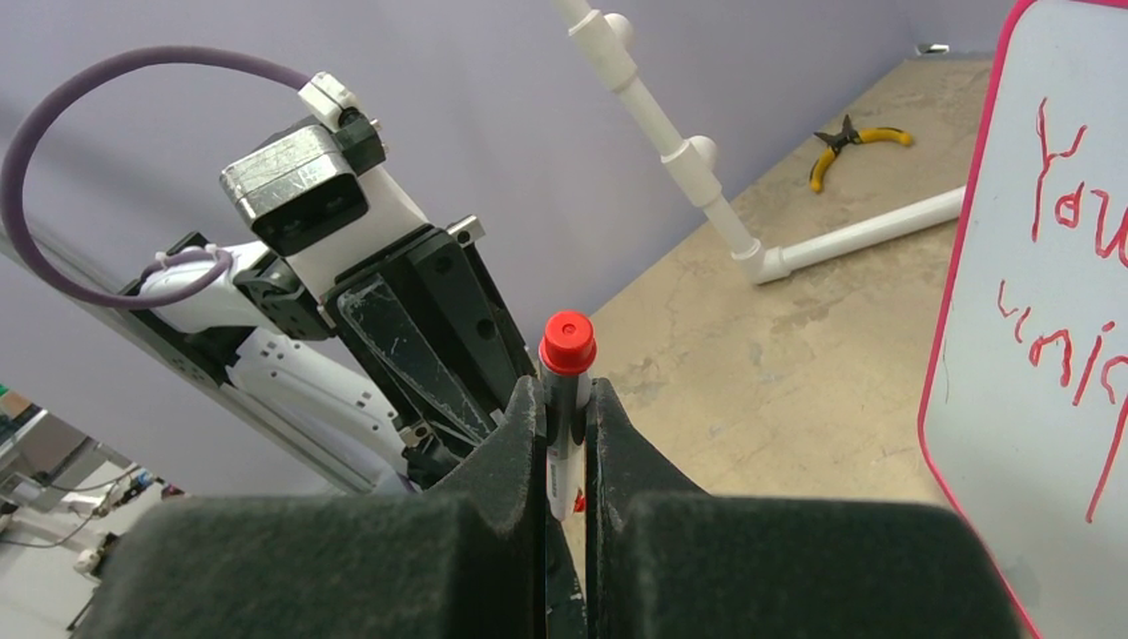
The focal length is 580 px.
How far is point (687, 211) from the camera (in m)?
0.84
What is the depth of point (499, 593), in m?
0.06
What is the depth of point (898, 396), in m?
0.45
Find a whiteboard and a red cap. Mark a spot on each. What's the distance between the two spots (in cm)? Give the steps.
Whiteboard: at (1023, 402), depth ≈ 27.2 cm
Red cap: at (569, 333), depth ≈ 11.5 cm
Difference across the image ≈ 21.7 cm
Depth difference = 27.2 - 11.5 = 15.7 cm
Total distance = √(difference across the image² + depth difference²) = √(21.7² + 15.7²) = 26.8 cm
